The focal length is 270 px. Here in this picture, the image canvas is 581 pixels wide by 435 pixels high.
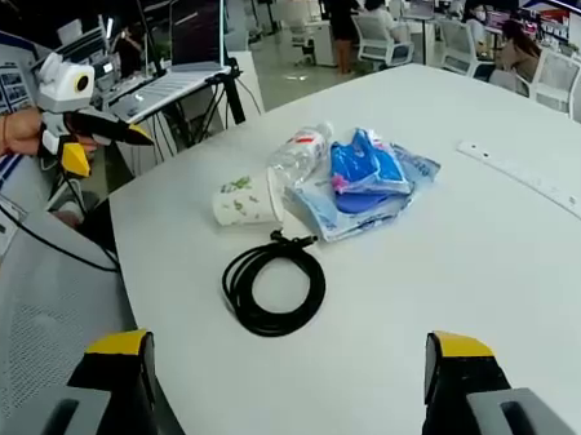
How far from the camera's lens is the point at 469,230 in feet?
0.957

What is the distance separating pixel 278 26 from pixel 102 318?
530.6cm

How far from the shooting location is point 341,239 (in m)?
0.321

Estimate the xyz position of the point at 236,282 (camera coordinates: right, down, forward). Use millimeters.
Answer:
(-60, 72, 295)

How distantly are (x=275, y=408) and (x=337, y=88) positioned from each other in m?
0.798

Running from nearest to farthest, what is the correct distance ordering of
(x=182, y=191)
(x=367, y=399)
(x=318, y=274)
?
1. (x=367, y=399)
2. (x=318, y=274)
3. (x=182, y=191)

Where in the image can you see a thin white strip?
[522, 180]

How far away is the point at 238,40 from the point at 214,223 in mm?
2685

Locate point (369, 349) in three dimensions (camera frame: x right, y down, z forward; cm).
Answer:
(7.2, 11.9, 21.9)

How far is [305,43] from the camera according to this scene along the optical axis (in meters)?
3.843

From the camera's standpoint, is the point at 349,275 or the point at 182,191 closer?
the point at 349,275

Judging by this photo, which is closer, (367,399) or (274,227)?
(367,399)

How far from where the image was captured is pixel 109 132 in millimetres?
317

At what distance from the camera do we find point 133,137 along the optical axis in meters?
0.339

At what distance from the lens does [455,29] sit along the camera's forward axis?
65.39 inches

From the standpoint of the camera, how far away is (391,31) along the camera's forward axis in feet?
7.160

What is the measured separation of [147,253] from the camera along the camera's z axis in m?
0.355

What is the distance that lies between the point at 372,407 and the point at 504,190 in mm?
364
